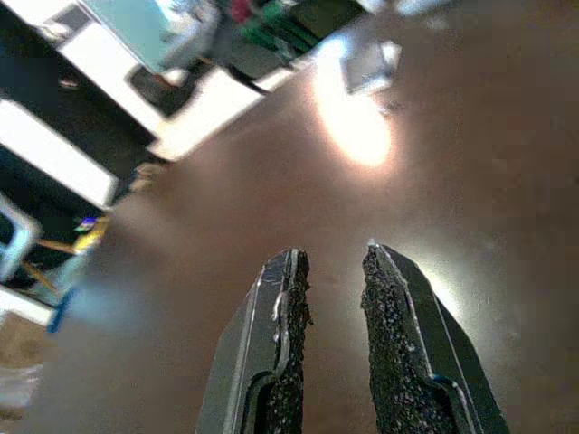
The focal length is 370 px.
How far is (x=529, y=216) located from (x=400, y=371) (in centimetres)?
20.8

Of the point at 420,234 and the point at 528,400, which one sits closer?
the point at 528,400

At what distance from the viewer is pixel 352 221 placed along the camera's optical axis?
1.088ft

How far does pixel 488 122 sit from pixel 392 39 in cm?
26.5

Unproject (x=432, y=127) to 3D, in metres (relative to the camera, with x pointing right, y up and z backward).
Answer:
(0.134, 0.085, -0.350)

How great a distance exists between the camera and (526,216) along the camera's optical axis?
0.234 meters

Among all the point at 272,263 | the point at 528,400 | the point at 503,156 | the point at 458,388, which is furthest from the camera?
the point at 503,156

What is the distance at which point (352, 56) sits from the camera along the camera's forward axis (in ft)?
1.814

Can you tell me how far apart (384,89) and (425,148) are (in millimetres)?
143

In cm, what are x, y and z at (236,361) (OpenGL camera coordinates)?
(-1.1, -2.8, -7.1)

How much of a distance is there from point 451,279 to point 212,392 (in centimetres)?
20.8

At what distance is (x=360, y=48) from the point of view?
0.554 meters

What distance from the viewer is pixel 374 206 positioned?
12.87 inches

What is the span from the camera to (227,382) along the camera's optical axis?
6.7 cm

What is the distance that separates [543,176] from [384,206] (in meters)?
0.117

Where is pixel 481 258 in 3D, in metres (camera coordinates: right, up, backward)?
(0.121, -0.027, -0.235)

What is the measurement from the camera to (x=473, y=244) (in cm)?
24.5

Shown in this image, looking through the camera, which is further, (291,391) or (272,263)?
(272,263)

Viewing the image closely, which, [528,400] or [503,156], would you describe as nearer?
[528,400]

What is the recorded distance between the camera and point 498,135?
292mm

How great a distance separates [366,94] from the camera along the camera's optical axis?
45.8 cm

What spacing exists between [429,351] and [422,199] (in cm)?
24.7

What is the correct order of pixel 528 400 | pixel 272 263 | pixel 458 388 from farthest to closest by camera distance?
pixel 528 400
pixel 272 263
pixel 458 388
